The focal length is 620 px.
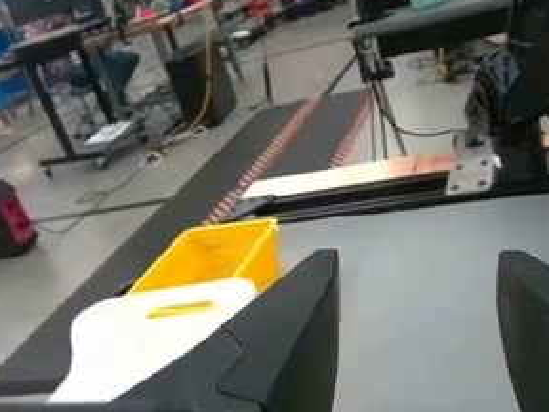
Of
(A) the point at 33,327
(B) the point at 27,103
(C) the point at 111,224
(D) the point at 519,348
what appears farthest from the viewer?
(B) the point at 27,103

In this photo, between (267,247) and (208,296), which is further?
(267,247)

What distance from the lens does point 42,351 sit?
94.82 inches

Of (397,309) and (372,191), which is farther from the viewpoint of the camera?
(372,191)

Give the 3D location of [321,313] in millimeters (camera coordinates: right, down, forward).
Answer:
(6, 14, 83)

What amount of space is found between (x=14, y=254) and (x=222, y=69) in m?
1.940

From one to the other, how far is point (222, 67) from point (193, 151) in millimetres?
860

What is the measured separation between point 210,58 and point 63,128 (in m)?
1.114

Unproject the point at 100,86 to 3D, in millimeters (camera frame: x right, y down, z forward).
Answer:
(-1183, -829, 4427)

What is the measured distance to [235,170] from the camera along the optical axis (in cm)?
345.0

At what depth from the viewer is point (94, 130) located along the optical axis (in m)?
4.659

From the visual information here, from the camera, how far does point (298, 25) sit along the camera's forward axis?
5718 mm

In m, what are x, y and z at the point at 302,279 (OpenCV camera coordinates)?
(0.004, 0.011, 0.092)

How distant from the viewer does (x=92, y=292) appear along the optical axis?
8.884ft

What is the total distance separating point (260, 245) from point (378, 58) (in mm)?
599

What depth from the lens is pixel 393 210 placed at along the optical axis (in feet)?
2.295

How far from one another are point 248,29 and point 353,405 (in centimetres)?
512.7

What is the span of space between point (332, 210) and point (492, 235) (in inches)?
8.57

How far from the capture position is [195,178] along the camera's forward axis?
3.569 metres

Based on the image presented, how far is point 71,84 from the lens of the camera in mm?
4393

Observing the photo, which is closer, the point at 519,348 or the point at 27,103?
the point at 519,348

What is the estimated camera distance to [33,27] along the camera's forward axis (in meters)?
3.750

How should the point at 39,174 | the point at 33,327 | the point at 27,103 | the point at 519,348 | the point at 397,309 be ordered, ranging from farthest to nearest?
the point at 27,103, the point at 39,174, the point at 33,327, the point at 397,309, the point at 519,348
